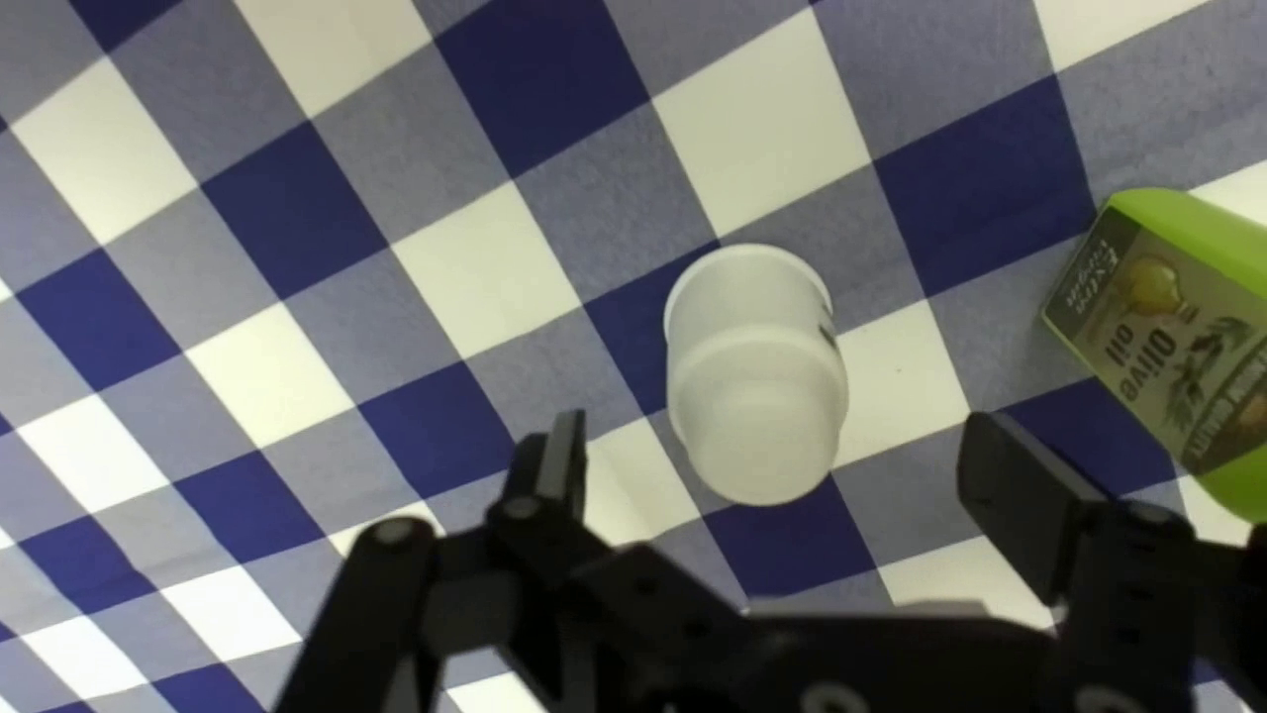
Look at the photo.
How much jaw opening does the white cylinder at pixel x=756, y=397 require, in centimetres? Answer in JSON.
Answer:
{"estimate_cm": 4.0}
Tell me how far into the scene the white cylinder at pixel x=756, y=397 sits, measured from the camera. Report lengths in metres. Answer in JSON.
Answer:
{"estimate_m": 0.146}
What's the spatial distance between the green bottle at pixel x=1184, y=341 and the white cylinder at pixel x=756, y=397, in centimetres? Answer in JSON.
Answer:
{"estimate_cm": 7.9}
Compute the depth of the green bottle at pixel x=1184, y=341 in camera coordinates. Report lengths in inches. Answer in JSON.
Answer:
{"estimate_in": 5.3}
